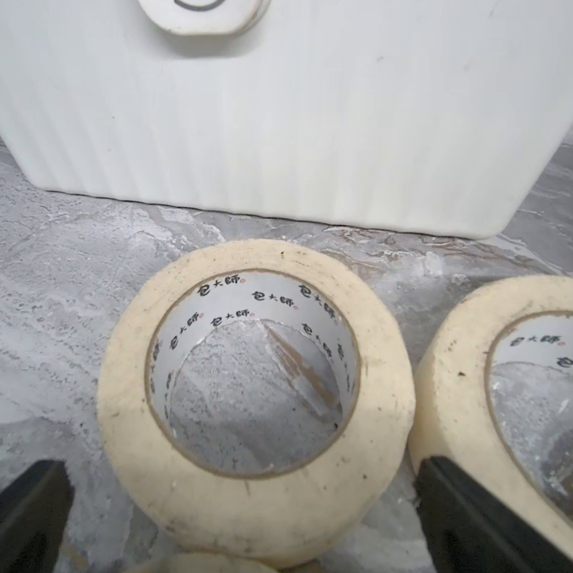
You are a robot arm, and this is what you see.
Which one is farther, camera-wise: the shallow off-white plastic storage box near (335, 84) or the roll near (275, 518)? I'd go with the shallow off-white plastic storage box.
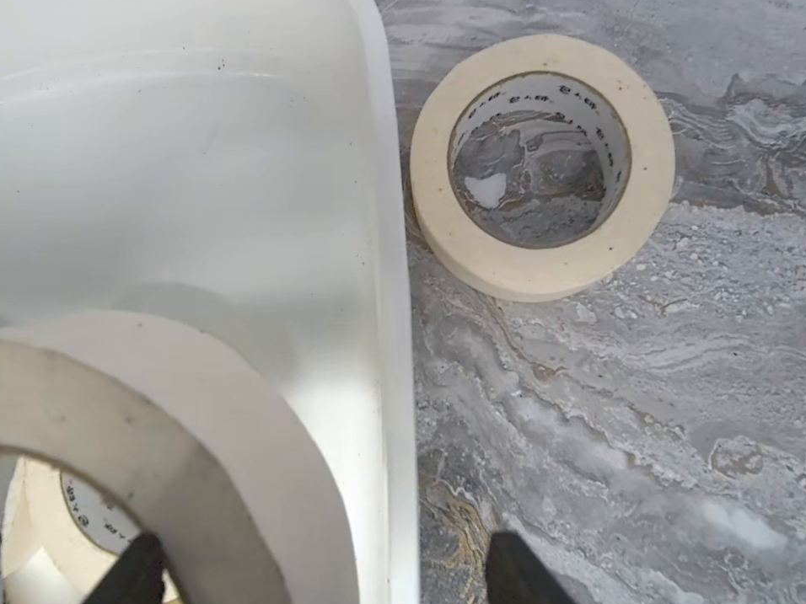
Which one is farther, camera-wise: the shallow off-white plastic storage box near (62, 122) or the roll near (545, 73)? I'd go with the shallow off-white plastic storage box.
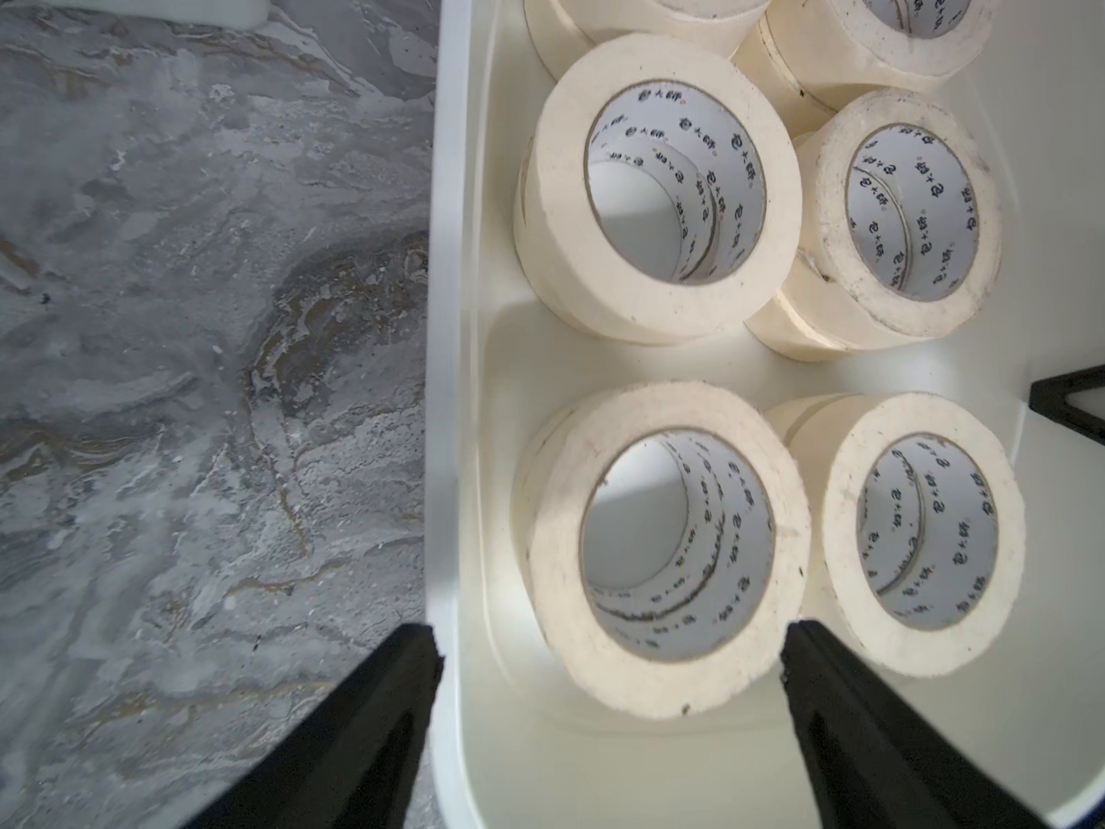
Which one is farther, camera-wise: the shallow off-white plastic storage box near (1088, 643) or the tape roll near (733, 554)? I'd go with the shallow off-white plastic storage box.
